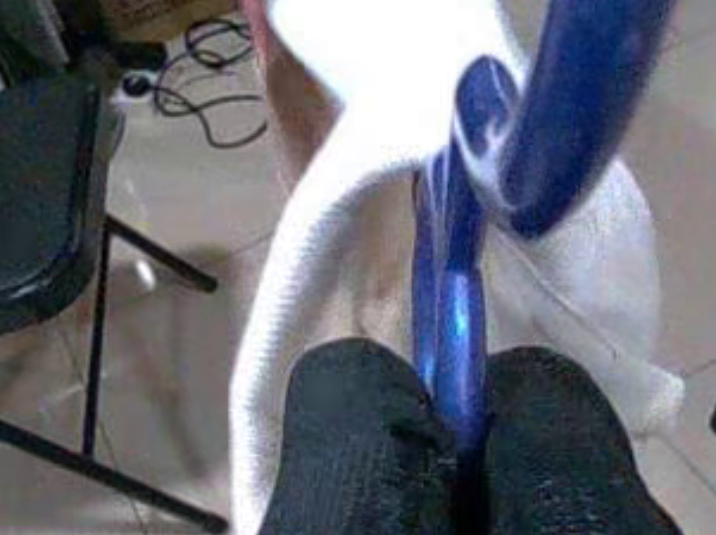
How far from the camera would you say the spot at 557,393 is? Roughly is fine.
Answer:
83 millimeters
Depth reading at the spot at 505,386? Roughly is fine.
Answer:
84 millimeters
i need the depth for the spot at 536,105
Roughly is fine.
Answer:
60 millimeters
